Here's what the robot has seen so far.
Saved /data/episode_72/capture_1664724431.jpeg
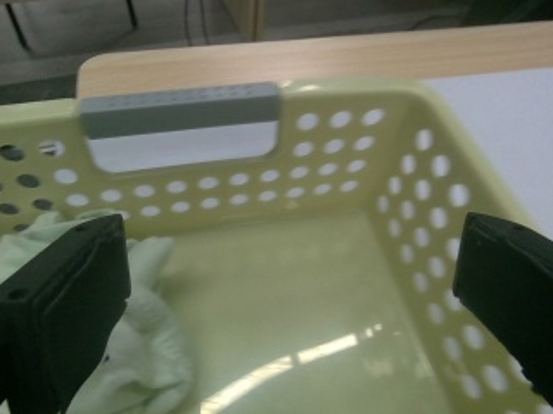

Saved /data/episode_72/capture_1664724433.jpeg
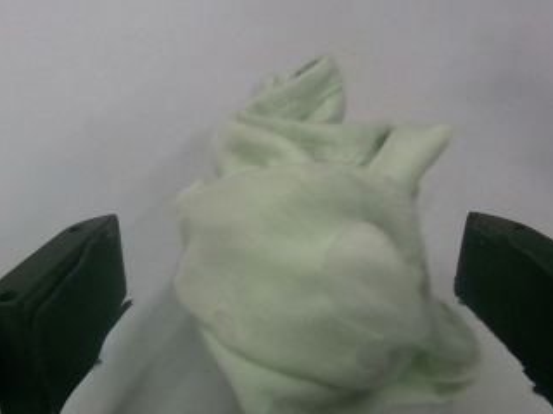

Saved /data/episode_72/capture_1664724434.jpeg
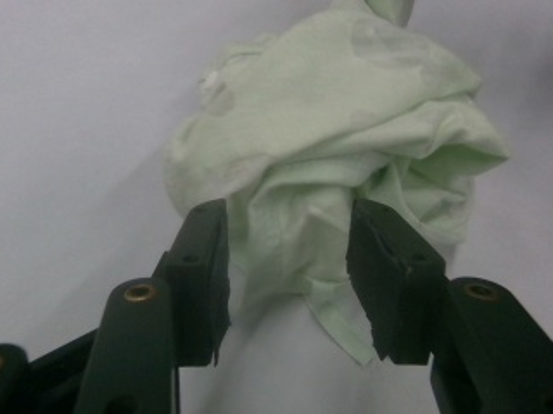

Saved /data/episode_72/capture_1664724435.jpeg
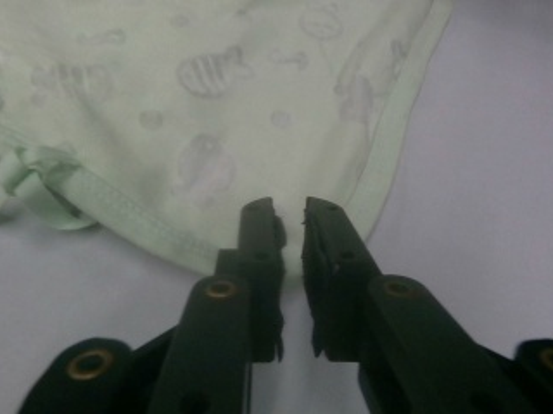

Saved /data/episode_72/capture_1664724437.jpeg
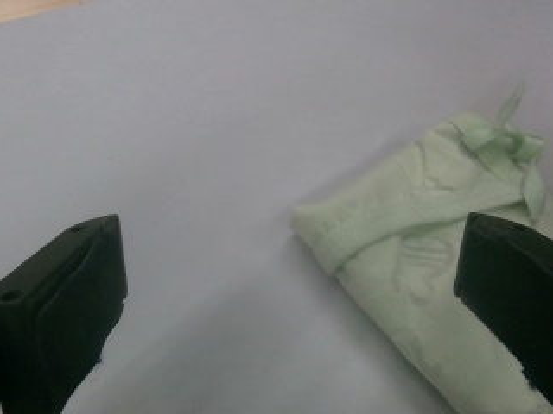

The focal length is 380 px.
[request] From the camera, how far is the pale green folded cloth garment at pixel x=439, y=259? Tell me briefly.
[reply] 12 centimeters, roughly.
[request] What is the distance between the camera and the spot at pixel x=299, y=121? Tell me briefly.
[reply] About 20 centimeters from the camera.
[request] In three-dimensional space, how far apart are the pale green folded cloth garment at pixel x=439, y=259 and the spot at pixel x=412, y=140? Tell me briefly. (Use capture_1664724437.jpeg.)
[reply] Somewhere around 10 centimeters.
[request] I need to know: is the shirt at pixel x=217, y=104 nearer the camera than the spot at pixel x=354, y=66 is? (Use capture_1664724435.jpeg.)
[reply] Yes.
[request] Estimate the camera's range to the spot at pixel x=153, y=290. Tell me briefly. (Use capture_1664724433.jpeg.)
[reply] Depth: 12 centimeters.
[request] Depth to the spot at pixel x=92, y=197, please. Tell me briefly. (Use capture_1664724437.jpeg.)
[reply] 16 centimeters.
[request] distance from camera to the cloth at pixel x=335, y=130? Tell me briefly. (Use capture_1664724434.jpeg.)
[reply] 10 centimeters, roughly.
